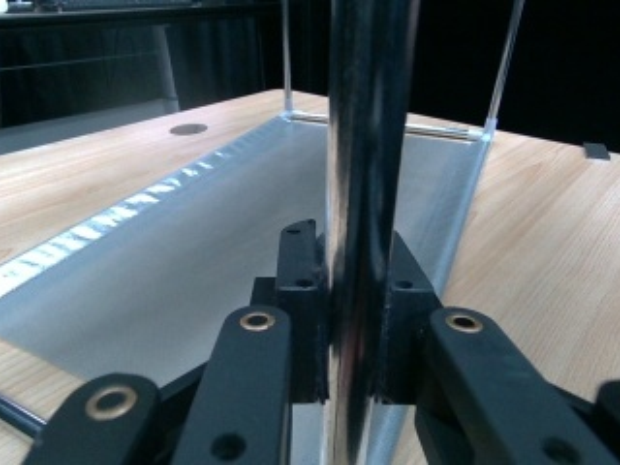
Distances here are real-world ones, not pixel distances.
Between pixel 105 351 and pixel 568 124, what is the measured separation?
91.3 centimetres

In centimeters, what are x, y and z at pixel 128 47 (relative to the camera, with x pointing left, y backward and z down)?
(74.5, -169.3, -76.0)

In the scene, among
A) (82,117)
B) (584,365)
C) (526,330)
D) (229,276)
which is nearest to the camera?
(584,365)

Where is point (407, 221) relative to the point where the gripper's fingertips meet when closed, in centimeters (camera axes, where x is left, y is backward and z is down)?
(-7.1, -22.2, -1.6)

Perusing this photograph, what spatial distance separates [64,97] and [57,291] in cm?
176.8

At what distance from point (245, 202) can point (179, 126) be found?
259 millimetres

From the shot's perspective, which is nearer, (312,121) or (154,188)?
(154,188)

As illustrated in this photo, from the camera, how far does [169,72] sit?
1.747 metres

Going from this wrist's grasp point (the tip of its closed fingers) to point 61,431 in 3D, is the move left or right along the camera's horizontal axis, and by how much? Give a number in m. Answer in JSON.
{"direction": "left", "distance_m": 0.036}

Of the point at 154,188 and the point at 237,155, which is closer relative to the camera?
the point at 154,188

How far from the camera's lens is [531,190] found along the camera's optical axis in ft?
1.265

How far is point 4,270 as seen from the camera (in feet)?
0.914

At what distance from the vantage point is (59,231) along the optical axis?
12.82 inches

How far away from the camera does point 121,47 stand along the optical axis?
1.686 metres

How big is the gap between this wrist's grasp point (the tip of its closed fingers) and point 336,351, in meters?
0.037

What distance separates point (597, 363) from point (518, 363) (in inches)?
7.62

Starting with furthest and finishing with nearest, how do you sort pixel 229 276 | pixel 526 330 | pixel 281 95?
1. pixel 281 95
2. pixel 229 276
3. pixel 526 330

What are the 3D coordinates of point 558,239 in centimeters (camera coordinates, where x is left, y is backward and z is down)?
(-18.3, -31.4, 0.5)

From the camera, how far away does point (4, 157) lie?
468 millimetres

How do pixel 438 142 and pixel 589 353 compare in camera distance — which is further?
pixel 438 142

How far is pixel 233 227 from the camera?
0.330 meters

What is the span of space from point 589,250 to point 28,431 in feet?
1.150

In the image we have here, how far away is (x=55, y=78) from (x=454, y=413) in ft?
6.583

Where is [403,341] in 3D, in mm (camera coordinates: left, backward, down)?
(-18, -81, 21)

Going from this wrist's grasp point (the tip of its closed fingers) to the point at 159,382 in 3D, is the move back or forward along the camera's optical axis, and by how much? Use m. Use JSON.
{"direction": "forward", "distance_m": 0.088}

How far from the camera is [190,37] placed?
6.602ft

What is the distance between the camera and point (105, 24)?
1153 millimetres
